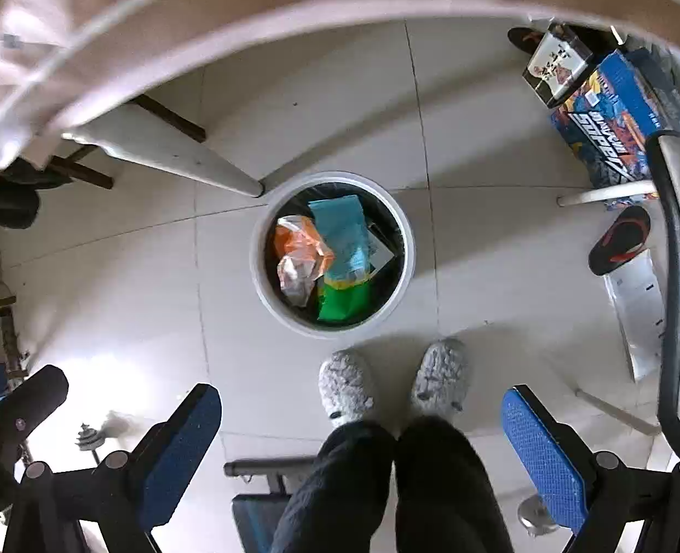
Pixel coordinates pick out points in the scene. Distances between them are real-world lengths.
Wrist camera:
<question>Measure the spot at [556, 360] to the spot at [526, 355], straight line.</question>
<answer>I get 88 millimetres.</answer>
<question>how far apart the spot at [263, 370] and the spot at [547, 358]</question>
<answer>Looks like 702 millimetres.</answer>
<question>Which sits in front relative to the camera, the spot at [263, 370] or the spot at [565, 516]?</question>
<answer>It's the spot at [565, 516].</answer>
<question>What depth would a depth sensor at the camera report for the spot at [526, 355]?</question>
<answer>About 690 millimetres.</answer>
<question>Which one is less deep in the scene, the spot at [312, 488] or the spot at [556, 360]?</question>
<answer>The spot at [312, 488] is nearer.</answer>
